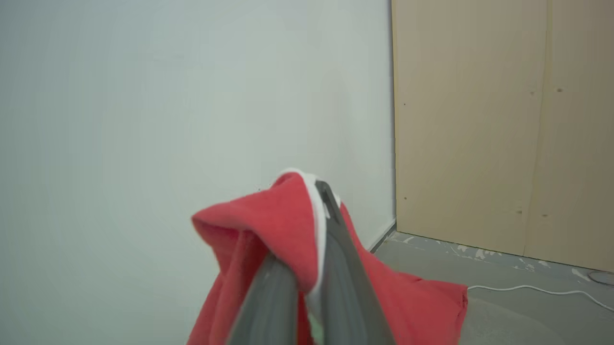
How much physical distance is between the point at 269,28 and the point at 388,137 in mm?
826

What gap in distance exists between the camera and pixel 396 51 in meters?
1.121

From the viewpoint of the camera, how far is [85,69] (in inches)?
13.44

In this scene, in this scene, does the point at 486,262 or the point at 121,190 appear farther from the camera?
the point at 486,262

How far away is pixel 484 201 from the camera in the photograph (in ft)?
3.581

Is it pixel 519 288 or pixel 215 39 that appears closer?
pixel 215 39

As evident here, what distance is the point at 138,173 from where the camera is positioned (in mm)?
414

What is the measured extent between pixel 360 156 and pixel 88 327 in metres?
0.943

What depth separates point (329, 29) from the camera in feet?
2.553

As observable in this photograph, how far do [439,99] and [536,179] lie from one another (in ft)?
1.756

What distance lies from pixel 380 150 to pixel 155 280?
3.377 ft

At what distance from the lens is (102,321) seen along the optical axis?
380mm

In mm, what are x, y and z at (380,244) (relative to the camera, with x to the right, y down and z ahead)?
(392, 336, 1247)

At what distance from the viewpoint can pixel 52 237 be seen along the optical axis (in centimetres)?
33.1

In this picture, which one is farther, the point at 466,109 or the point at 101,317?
the point at 466,109

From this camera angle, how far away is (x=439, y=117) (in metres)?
1.095

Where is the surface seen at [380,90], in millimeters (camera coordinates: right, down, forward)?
(346, -443, 1107)

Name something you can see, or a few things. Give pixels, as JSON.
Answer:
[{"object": "red cloth", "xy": [268, 225]}]
